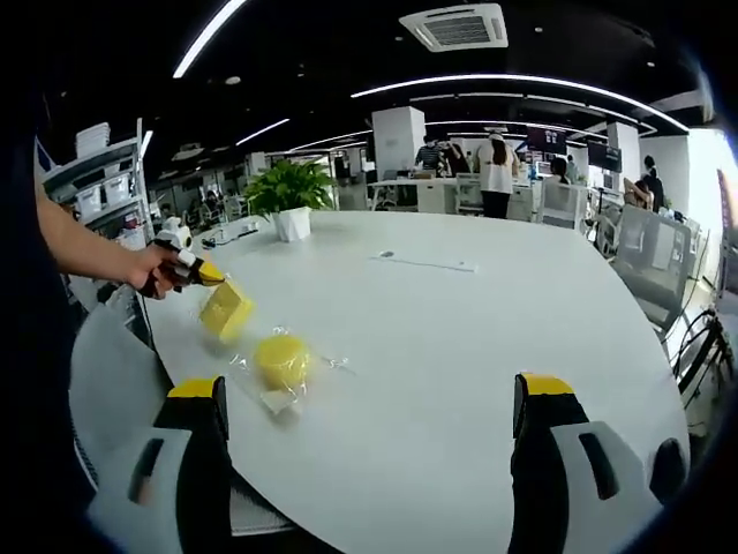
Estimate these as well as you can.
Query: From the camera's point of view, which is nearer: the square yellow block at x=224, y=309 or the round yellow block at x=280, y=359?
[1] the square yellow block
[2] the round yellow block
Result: 2
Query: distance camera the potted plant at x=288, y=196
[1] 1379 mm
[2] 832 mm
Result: 2
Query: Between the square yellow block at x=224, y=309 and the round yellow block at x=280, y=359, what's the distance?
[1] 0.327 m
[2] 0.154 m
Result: 2
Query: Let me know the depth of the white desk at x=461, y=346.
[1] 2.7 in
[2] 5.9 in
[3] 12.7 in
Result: 3
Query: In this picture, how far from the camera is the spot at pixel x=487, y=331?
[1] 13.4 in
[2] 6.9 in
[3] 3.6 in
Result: 1
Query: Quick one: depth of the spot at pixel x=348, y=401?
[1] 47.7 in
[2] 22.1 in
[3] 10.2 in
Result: 3
